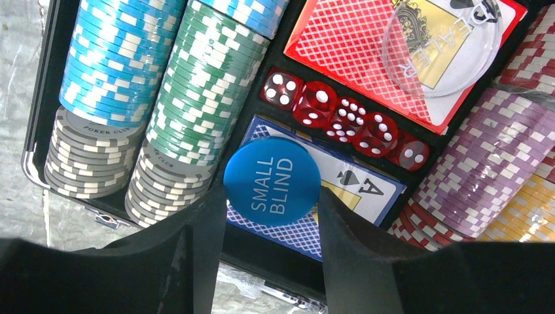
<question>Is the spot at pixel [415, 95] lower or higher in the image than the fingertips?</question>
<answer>The spot at pixel [415, 95] is higher in the image.</answer>
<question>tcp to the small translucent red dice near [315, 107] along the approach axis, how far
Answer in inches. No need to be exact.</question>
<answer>1 in more.</answer>
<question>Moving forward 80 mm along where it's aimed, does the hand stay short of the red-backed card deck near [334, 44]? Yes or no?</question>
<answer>No.</answer>
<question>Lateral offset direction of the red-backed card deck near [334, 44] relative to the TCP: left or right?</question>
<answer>Pretty sure it's right.</answer>
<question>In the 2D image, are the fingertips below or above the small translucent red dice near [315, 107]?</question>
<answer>The fingertips appear below the small translucent red dice near [315, 107] in the 2D image.</answer>
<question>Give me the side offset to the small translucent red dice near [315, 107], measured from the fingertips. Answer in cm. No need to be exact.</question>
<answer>That's 2 cm to the right.</answer>
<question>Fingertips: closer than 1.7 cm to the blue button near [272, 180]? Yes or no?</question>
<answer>Yes.</answer>
